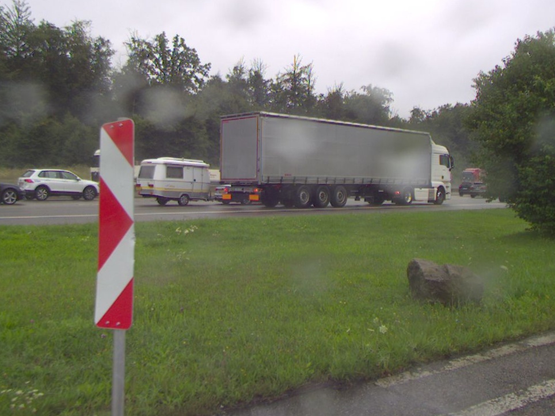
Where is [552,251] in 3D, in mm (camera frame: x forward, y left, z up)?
(10502, -4885, -724)

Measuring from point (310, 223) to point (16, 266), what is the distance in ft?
30.0

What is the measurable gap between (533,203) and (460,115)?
296cm

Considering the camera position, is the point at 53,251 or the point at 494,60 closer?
the point at 53,251

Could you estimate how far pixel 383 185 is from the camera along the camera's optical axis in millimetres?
30948

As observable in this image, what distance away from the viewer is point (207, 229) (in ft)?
45.0

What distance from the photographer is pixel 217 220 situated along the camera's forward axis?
1514 cm

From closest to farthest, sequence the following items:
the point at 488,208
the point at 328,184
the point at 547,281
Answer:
the point at 547,281
the point at 488,208
the point at 328,184

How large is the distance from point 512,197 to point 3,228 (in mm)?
12276

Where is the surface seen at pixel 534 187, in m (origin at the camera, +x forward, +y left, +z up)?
(13.74, -6.02, 0.48)

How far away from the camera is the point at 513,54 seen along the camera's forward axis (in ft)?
45.4

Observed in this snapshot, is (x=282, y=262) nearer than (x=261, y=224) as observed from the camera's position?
Yes

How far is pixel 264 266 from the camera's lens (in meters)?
8.26

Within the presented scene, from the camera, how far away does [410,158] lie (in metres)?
32.2

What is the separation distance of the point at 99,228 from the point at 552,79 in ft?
41.6

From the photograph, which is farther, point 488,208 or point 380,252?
point 488,208

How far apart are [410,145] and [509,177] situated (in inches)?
701

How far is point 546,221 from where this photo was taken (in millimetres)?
13922

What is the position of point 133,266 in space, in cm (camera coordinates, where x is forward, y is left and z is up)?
(824, 211, -82)

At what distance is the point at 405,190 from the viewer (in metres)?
32.1

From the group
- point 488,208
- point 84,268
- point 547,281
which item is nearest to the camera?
point 547,281

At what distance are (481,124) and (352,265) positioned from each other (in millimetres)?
7439

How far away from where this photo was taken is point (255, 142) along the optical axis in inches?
936
